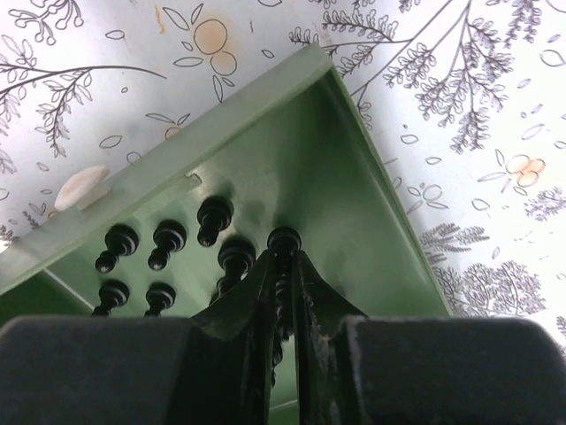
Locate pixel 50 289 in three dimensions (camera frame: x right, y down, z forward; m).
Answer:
(-0.126, 0.039, 0.183)

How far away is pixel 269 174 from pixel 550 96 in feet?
0.38

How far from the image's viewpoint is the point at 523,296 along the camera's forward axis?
0.19 meters

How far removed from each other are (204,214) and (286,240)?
3.9 centimetres

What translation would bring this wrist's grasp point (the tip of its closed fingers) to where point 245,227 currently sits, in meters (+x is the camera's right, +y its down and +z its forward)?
(-0.018, -0.014, 0.018)

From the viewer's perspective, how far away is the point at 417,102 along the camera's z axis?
13.6cm

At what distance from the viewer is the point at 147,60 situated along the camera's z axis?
131 mm

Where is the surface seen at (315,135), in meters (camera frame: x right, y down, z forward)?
(0.012, -0.033, 0.142)

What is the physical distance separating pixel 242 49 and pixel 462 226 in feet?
0.41

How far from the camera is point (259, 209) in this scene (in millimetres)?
161

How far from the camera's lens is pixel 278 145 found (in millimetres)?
145

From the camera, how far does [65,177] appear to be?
15.7 centimetres

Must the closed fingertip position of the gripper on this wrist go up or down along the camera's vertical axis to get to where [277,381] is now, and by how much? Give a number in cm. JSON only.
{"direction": "down", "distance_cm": 9.1}

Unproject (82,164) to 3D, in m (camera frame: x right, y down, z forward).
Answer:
(-0.091, -0.023, 0.154)

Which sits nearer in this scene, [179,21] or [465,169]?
[179,21]

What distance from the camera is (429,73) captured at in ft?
0.43

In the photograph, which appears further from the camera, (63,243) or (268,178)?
(268,178)

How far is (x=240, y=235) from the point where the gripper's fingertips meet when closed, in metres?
0.03

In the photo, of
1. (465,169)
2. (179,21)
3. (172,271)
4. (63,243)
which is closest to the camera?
(63,243)

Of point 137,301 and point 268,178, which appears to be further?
point 137,301

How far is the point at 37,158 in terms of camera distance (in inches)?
6.03

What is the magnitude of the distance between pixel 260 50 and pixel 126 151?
0.236 ft

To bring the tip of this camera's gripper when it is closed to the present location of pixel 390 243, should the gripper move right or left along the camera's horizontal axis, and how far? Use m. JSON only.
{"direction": "right", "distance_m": 0.053}

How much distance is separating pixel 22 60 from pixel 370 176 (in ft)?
0.48

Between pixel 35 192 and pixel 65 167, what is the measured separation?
0.02 meters

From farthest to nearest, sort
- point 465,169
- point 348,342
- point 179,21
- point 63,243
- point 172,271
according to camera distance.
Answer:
point 172,271, point 465,169, point 179,21, point 63,243, point 348,342

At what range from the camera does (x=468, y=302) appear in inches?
7.52
